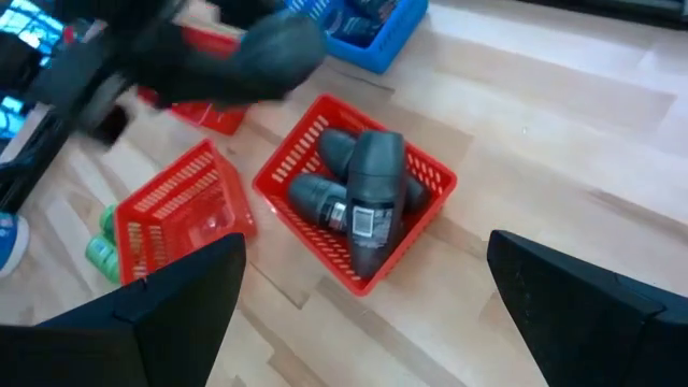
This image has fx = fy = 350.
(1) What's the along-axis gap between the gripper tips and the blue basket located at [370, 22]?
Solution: 30.8 centimetres.
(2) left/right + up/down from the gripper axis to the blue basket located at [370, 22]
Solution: Right by 1.9 centimetres, up by 9.5 centimetres.
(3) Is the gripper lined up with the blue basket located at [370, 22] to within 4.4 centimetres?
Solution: No.
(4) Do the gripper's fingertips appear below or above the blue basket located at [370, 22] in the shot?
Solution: Below.
